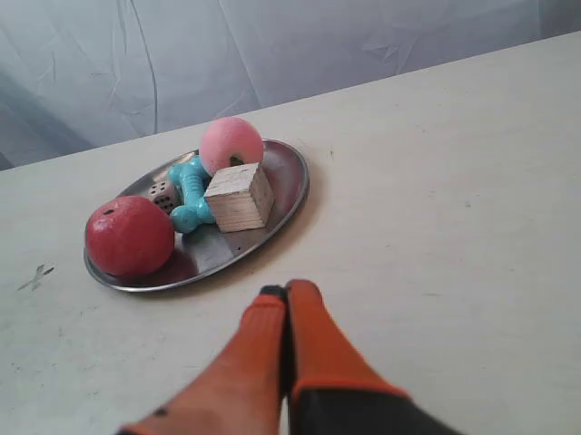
Find the red apple and give the pixel. column 131, row 235
At which pixel can you see the steel plate, and how far away, in mm? column 288, row 180, 510 millimeters
What depth does the camera see the turquoise bone at in mm? A rough figure will do. 521 millimeters.
What's the depth of the surface at column 457, row 125 in this frame in mm? A rough figure will do. 495 millimeters.
The dotted die at column 164, row 194 and the surface at column 540, row 37: how much farther off is the second one in mm? A rough figure will do. 163 millimeters.
The surface at column 406, row 332 vs the surface at column 29, row 299, which is nearer the lens? The surface at column 406, row 332.
